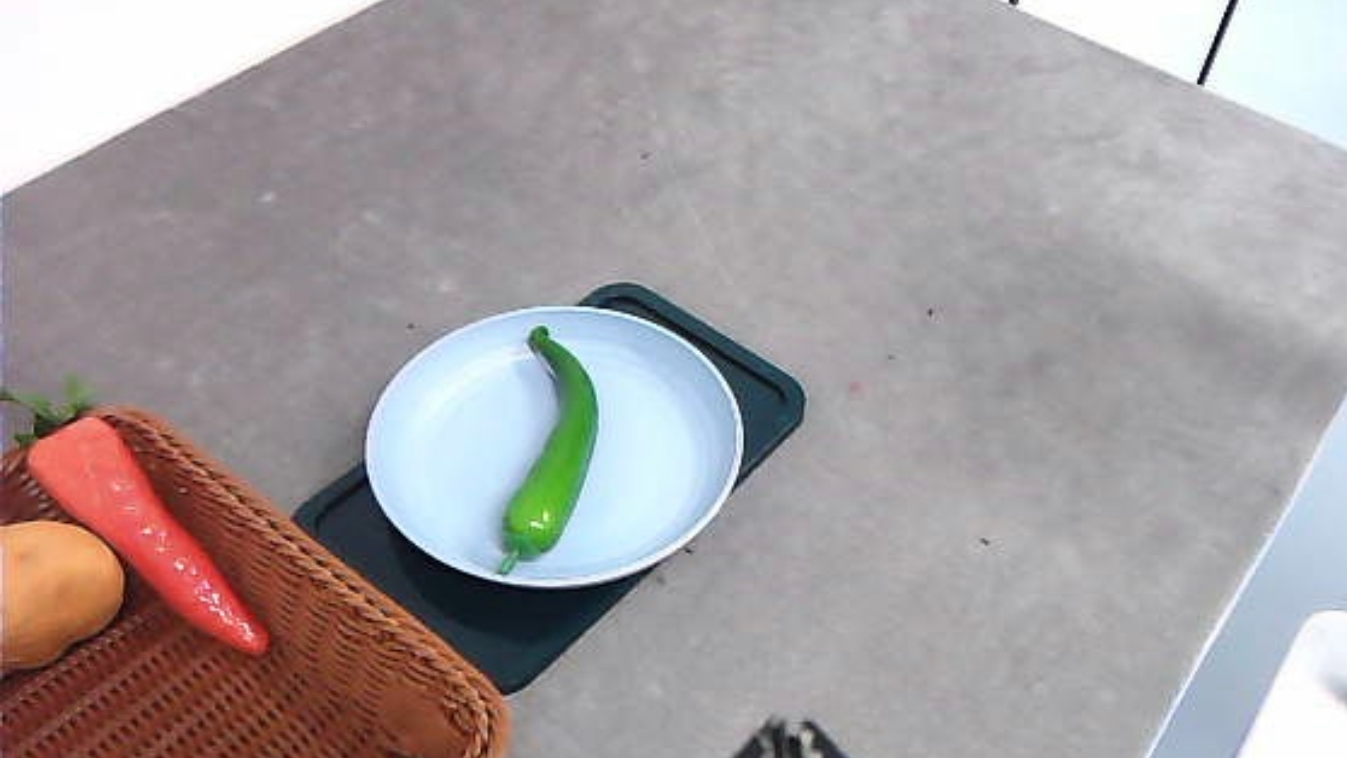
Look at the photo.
Q1. What's the depth to the pepper seen at 83,464? A rough figure will do.
A1. approximately 505 mm

Q2. Set the gripper width for the plate seen at 464,416: how wide is it? A rough figure will do.
A2. approximately 201 mm

Q3. If I'm looking through this camera, how far away is the plate seen at 464,416? A rough figure will do.
A3. approximately 629 mm

